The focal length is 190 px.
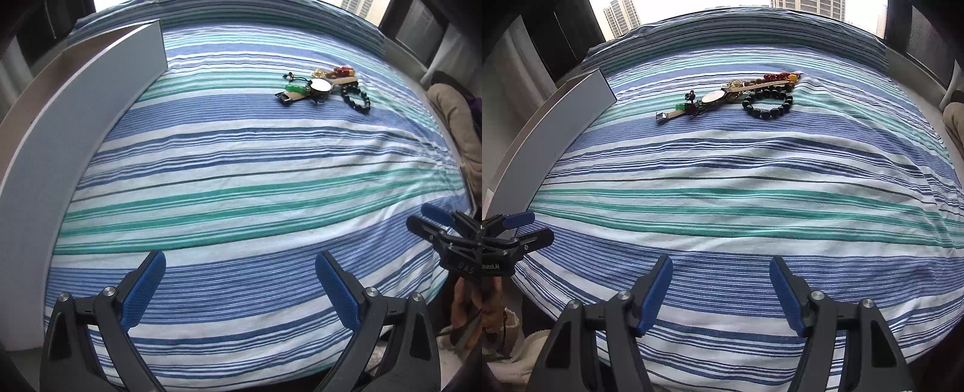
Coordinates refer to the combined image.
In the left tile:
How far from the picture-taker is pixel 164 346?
113 millimetres

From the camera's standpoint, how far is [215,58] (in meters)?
0.25

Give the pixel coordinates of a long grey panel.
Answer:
(75, 120)

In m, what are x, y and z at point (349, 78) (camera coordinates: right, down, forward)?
(0.211, -0.231, 0.253)

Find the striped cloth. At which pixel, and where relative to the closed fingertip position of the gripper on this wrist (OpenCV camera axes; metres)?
(241, 168), offset (0.002, -0.064, 0.047)

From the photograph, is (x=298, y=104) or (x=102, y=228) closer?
(x=102, y=228)

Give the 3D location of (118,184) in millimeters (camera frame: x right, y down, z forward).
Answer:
(-125, -16, 162)

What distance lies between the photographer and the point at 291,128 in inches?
7.96

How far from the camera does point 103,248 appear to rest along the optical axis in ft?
0.46

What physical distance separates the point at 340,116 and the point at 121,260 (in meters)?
0.32

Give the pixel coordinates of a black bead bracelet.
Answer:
(357, 98)

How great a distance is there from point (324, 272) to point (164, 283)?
0.402 feet

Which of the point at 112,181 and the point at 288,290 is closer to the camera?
the point at 288,290

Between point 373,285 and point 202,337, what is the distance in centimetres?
17.6

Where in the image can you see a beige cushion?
[451,120]

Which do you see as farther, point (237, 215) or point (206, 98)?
point (206, 98)

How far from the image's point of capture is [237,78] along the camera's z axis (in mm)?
233

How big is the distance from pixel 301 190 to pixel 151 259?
14.3cm

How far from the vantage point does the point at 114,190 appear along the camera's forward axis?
16.0cm

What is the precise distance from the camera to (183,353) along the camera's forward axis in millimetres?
114

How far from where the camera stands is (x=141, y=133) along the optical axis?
18.6 centimetres
